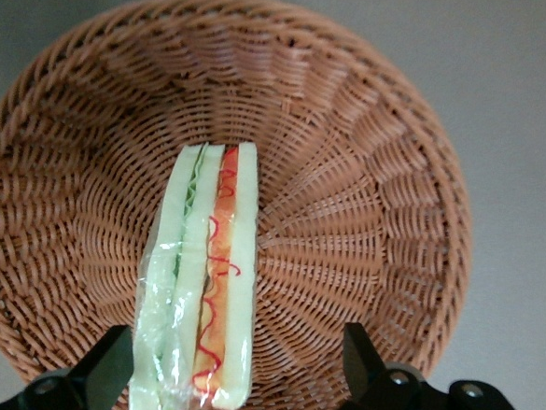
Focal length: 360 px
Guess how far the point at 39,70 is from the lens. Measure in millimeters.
196 mm
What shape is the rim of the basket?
The rim of the basket is round.
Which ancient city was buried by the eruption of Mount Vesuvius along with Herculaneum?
Pompeii
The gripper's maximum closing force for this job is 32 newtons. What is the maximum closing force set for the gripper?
The maximum closing force is 32 newtons.
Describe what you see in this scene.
A woven brown basket sits on a plain grey surface with a sandwich in clear wrapping inside it. The sandwich has pale bread with green and orange-red fillings. Two black gripper fingers reach in from the bottom of the view.
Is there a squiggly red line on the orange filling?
Yes, a squiggly red line runs along the orange filling.
